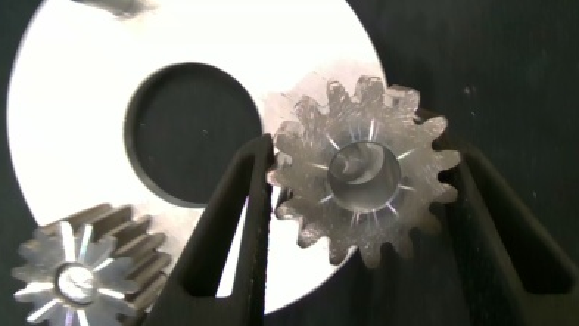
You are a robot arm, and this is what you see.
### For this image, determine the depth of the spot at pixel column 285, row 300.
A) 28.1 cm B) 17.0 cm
B) 17.0 cm

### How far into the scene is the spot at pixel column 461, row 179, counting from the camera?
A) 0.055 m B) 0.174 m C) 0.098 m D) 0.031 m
C) 0.098 m

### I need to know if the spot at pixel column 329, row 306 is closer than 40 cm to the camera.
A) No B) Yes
B) Yes

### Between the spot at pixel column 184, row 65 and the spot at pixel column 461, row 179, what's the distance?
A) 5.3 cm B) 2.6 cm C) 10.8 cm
C) 10.8 cm

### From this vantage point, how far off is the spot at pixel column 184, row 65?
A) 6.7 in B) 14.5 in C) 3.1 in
A) 6.7 in

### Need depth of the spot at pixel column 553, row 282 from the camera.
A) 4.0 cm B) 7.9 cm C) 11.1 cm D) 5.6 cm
B) 7.9 cm

